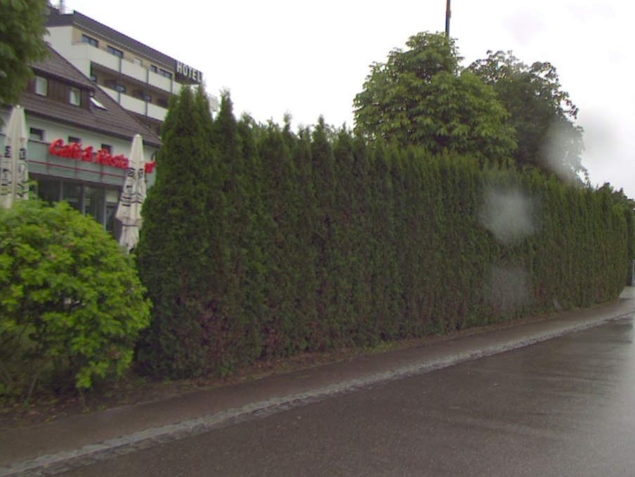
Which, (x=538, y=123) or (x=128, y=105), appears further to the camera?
(x=128, y=105)

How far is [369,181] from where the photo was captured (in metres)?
9.86

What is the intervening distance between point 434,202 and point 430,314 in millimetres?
1751

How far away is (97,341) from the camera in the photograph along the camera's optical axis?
628 centimetres

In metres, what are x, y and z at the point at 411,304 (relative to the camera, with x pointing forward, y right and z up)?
(10.66, 1.46, -0.99)

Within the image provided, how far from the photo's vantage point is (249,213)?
7909 millimetres

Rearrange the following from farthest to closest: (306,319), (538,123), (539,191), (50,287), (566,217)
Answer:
(538,123) → (566,217) → (539,191) → (306,319) → (50,287)

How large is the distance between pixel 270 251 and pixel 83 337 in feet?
8.66

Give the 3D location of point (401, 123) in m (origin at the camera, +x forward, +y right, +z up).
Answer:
(17.51, 2.11, 2.78)

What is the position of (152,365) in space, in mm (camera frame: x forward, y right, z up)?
(7314, -1675, -1253)

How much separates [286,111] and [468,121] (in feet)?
28.1

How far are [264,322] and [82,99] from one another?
1290 inches

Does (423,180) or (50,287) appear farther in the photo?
(423,180)

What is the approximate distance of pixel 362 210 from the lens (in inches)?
382

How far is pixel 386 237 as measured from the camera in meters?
10.2

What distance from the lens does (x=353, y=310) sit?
9516 mm

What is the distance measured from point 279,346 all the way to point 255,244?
4.31 ft

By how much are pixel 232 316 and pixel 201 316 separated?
17.9 inches

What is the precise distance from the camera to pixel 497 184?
43.5 feet

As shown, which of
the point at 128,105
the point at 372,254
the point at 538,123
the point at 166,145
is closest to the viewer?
the point at 166,145

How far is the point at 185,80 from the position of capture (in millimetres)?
7520

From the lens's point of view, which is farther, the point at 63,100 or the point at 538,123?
the point at 63,100

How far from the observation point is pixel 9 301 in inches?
232
